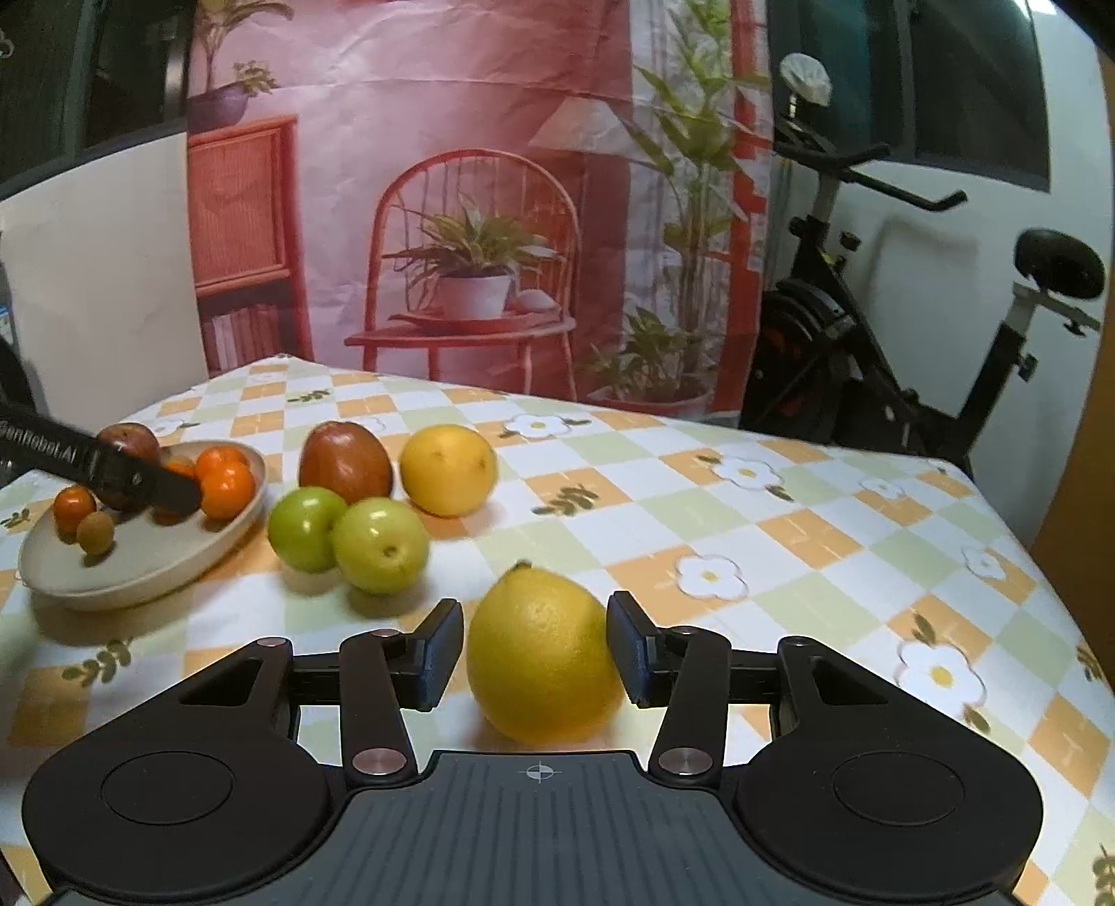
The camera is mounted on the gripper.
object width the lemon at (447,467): 5.7 centimetres
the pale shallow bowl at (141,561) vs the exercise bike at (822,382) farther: The exercise bike
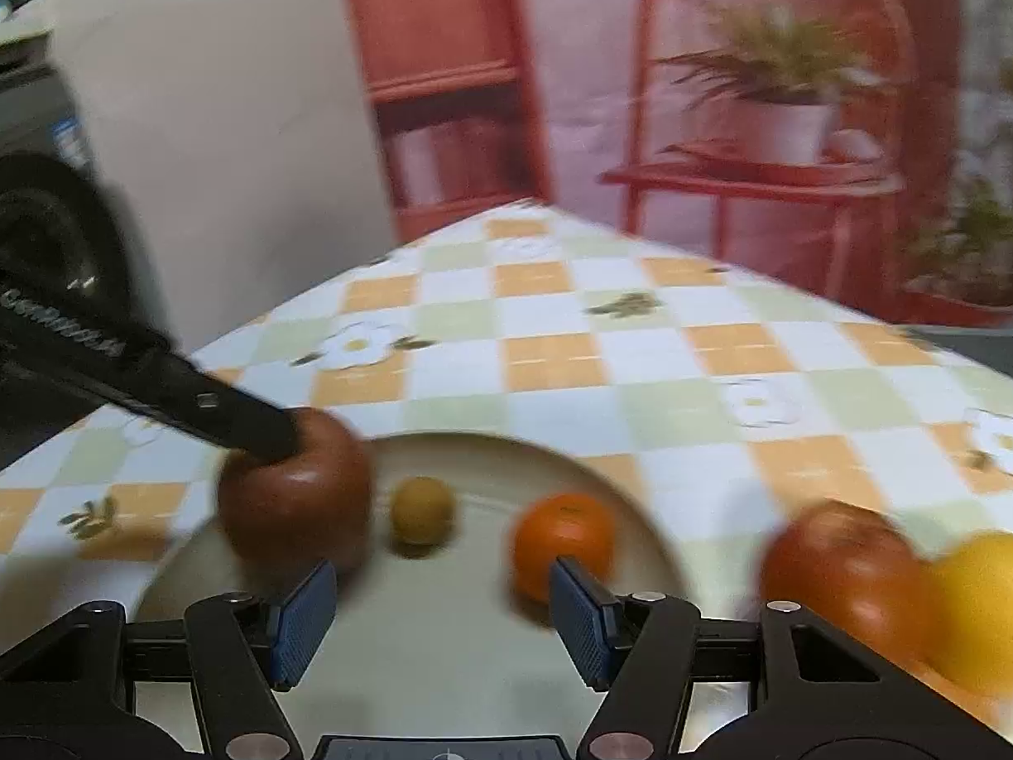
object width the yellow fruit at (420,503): 2.5 centimetres
